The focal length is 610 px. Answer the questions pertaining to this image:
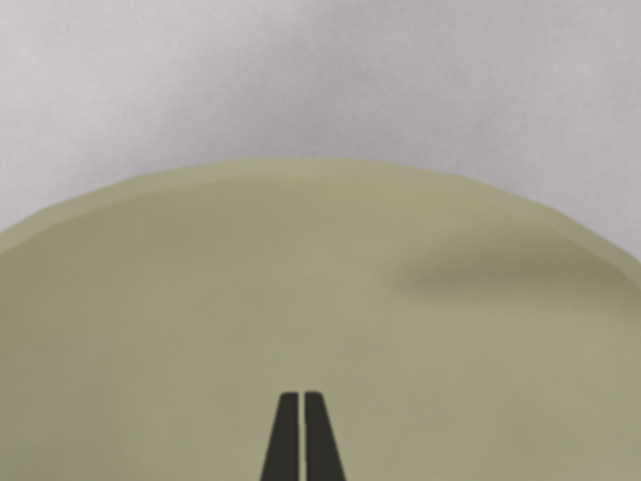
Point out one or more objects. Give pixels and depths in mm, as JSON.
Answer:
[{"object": "bowl", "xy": [260, 296], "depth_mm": 140}]

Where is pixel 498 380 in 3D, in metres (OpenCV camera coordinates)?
(0.044, 0.035, 0.153)

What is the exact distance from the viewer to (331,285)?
0.457 feet

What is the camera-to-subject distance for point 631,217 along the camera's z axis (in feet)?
0.459

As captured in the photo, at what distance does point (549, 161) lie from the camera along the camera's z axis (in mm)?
132

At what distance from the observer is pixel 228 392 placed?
153 mm

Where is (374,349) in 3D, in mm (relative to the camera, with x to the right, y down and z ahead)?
(13, 27, 149)

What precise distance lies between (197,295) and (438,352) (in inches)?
2.37

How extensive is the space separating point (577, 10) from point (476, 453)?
4.49 inches

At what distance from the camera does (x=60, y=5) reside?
0.362ft

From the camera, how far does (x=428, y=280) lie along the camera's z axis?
134 mm

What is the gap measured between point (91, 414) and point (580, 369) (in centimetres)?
11.8

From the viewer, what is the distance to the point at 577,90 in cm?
12.5

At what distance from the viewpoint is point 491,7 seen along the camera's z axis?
0.379ft
